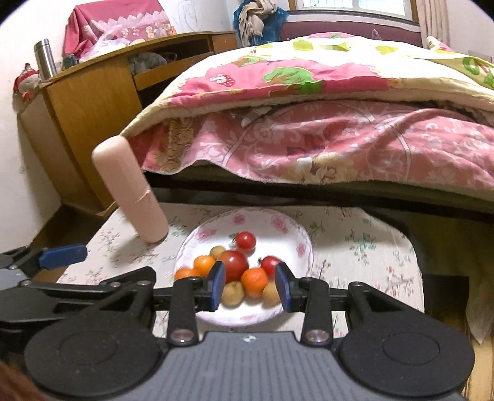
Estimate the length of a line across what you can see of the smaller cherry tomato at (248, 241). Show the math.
True size ≈ 2.9 cm
Endpoints: (235, 240), (256, 242)
Size in pixels = √((256 − 235)² + (242 − 240)²) = 21 px
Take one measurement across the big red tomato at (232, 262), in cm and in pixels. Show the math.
True size ≈ 3.8 cm
Endpoints: (228, 250), (239, 279)
Size in pixels = √((239 − 228)² + (279 − 250)²) = 31 px
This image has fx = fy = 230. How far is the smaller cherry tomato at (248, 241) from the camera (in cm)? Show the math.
Depth = focal length × true size / size in pixels = 230 × 2.9 / 21 = 31.8 cm
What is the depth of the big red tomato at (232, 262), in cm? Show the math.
Depth = focal length × true size / size in pixels = 230 × 3.8 / 31 = 28.2 cm
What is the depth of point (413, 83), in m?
0.210
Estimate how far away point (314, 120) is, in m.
0.264
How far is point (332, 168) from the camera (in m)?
0.256
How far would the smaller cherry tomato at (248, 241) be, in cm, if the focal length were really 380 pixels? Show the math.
Depth = focal length × true size / size in pixels = 380 × 2.9 / 21 = 52.5 cm
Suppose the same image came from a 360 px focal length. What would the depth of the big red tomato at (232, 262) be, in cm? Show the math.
Depth = focal length × true size / size in pixels = 360 × 3.8 / 31 = 44.1 cm
